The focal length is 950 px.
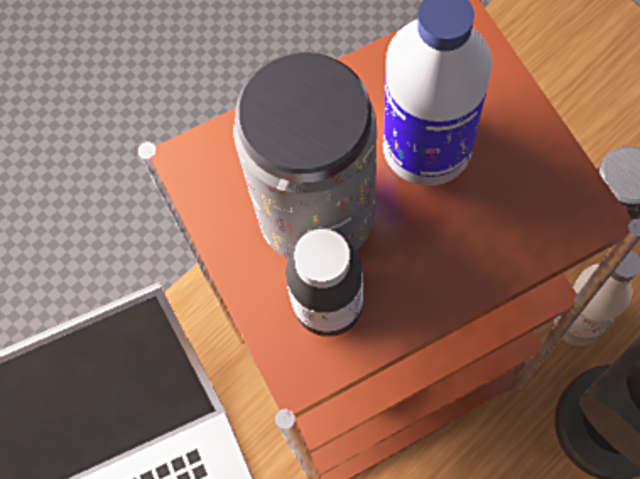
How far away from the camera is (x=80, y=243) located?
78.55 inches

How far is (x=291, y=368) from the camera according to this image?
0.605 metres

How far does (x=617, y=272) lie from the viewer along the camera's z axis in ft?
3.091

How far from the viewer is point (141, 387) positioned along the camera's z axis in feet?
3.493

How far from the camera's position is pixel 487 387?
1.125m

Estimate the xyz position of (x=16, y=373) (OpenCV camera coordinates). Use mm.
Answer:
(-312, 138, 996)

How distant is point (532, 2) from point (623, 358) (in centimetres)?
58.9

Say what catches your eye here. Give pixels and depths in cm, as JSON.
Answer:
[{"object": "bottle", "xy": [325, 284], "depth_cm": 52.8}, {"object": "jar", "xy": [308, 149], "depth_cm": 49.1}]

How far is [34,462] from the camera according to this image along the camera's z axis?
3.531ft

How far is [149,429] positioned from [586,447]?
1.638 ft

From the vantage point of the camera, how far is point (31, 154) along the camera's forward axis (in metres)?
2.070

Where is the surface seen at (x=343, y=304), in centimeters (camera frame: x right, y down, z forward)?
(1.4, 3.7, 55.0)

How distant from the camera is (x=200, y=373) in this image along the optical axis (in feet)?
3.555
